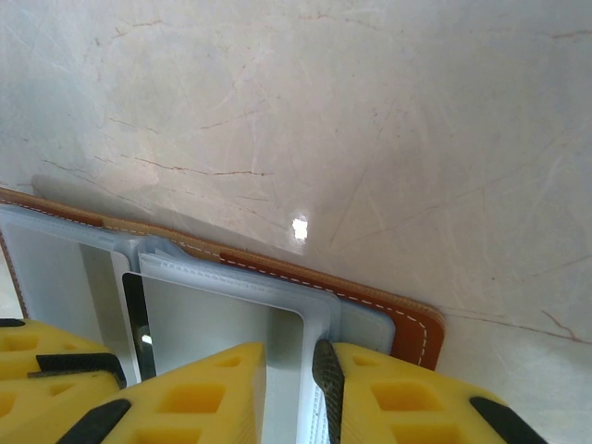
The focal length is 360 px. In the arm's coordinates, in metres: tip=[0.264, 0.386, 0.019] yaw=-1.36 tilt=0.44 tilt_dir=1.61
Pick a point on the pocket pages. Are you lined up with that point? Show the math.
Pocket pages: pixel (214, 315)
Going straight down, the gripper lands at: (299, 357)
Gap right in the image ≈ -0.025 m
Gap up in the image ≈ 0.006 m
Image right, in the arm's axes = (cos(yaw), sin(yaw)) = (cos(-1.36), sin(-1.36)) = (0.209, -0.978)
Image up, in the arm's axes = (-sin(yaw), cos(yaw)) = (0.978, 0.209)
Move = gap right * image right + gap up * image up = -0.025 * (0.209, -0.978) + 0.006 * (0.978, 0.209) = (0.001, 0.026) m
Target = tip + move = (0.264, 0.386) + (0.001, 0.026) = (0.265, 0.412) m
Length of the move = sqrt(0.001^2 + 0.026^2) = 0.026 m
Lined up (within 0.02 m)? 0.026 >= 0.02, so no
